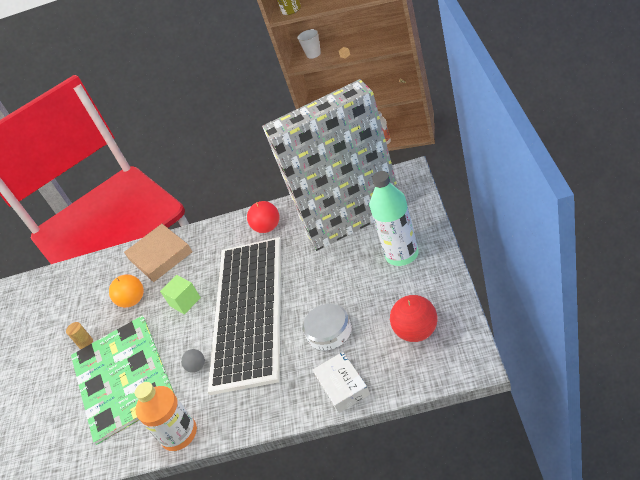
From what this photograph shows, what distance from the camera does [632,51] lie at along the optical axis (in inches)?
116.29

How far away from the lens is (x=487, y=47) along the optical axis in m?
3.277

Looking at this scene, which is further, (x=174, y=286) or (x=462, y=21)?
(x=174, y=286)

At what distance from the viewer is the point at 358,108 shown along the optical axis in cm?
125.7

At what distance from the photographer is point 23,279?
162.7 cm

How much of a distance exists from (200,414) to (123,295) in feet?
1.104

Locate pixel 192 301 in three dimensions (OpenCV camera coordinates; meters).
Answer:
(-0.258, 0.124, 1.405)

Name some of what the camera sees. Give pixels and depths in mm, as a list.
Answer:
- bottle [393,221]: 1251 mm
- keyboard [247,318]: 1322 mm

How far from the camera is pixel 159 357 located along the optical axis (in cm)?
132.7

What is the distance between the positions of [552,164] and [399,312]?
0.394m

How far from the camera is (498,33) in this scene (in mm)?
3335

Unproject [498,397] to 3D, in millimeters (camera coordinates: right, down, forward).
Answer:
(514, 453, 1998)

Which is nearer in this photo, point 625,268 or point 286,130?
point 286,130

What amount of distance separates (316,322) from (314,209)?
0.236m

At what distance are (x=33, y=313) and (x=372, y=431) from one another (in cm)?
101.3

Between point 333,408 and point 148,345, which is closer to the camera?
point 333,408

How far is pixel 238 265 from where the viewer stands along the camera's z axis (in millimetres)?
1433

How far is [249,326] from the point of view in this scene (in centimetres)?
130.6
